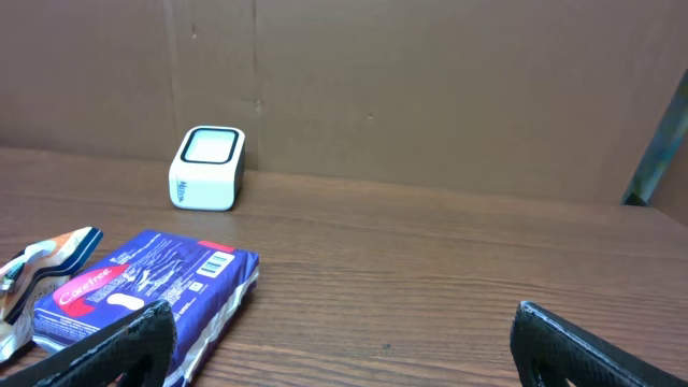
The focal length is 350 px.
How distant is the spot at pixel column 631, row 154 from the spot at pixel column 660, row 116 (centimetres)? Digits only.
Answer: 7.0
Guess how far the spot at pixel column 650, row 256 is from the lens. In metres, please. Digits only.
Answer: 0.486
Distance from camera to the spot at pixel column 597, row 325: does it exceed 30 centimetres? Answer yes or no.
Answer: Yes
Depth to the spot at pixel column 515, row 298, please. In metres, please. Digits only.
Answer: 0.384
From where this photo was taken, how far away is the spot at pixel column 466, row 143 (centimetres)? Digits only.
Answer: 60.9
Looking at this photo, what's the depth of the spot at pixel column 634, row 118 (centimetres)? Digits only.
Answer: 57.6
